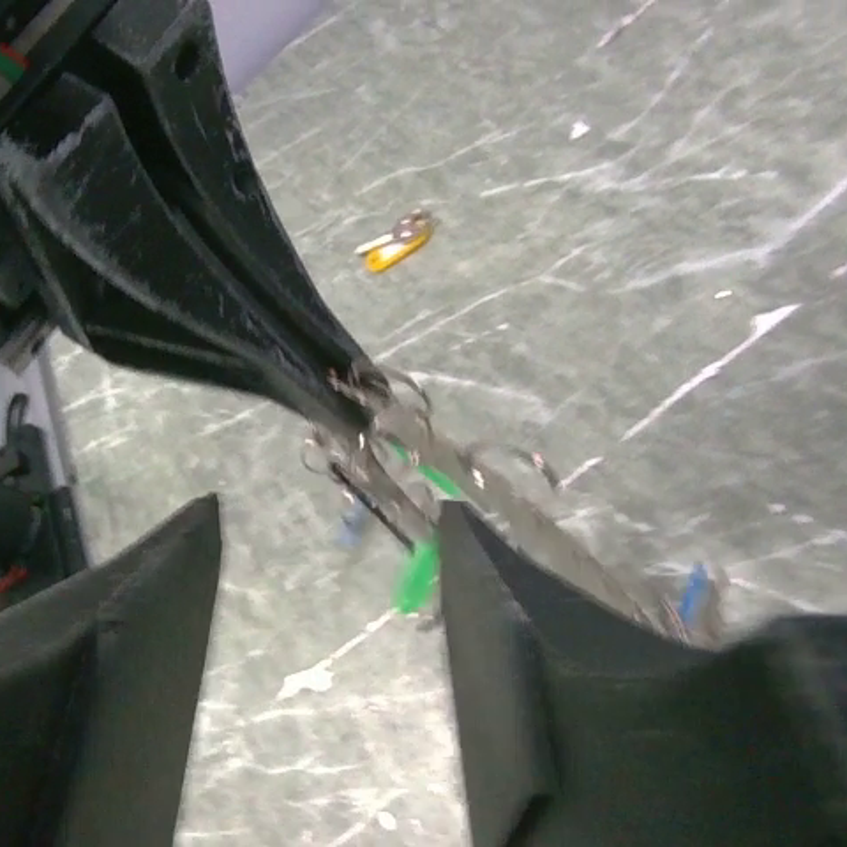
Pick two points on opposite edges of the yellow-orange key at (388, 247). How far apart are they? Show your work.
Actual size: about 5.2 cm
Endpoints: (365, 263), (431, 219)
Size in the image = sqrt((431 - 365)^2 + (263 - 219)^2) = 79 px
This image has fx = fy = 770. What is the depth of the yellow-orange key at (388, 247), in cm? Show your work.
Distance = focal length * actual size / size in the image = 770 * 5.2 / 79 = 50.7 cm
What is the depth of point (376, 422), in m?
0.214
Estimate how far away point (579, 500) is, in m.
0.372
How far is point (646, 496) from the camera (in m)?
0.356
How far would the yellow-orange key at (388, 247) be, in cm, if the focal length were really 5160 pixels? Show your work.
Distance = focal length * actual size / size in the image = 5160 * 5.2 / 79 = 339.6 cm
